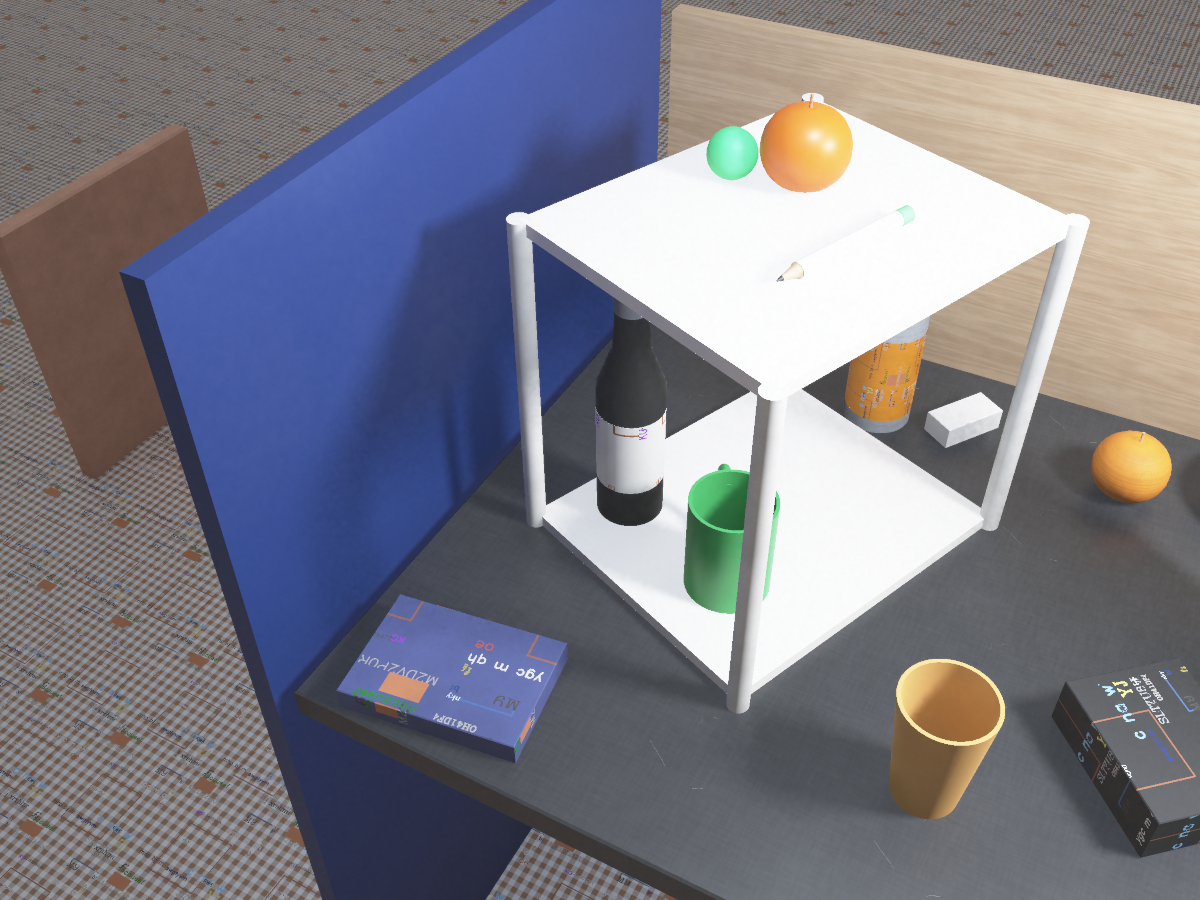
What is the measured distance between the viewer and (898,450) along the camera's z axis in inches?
45.73

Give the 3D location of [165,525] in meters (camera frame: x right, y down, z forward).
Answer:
(-0.753, 0.131, 2.078)

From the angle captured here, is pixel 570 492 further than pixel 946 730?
Yes

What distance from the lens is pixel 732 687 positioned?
0.92m

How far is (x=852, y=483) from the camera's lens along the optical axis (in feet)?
3.64

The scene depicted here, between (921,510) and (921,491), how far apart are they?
25 mm

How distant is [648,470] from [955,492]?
0.963 feet

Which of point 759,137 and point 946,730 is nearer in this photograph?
point 946,730

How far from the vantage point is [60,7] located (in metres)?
3.83

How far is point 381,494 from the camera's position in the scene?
1004 mm

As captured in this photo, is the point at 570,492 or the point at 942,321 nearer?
the point at 570,492

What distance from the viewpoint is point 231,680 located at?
1.83 m

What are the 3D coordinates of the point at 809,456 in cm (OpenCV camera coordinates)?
(19.9, 0.6, 113.9)

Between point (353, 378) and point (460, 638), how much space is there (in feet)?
0.74

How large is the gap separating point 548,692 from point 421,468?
0.774ft

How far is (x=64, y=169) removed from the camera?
3.03 meters

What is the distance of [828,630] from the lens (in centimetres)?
98.0
